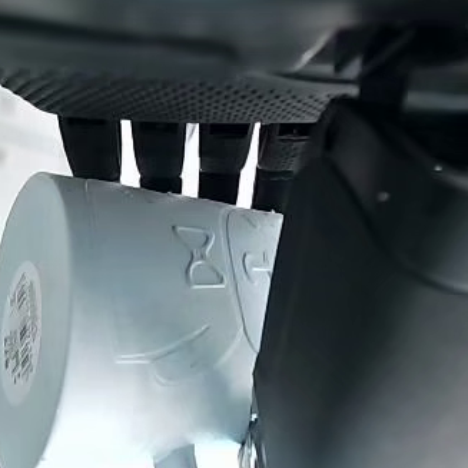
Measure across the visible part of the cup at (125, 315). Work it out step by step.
True size ≈ 6.2 cm
Endpoints: (102, 462), (146, 191)
Size in pixels = √((146 - 102)² + (462 - 191)²) = 275 px
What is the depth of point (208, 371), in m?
0.094
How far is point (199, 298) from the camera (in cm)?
9.7
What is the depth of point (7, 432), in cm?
10.4
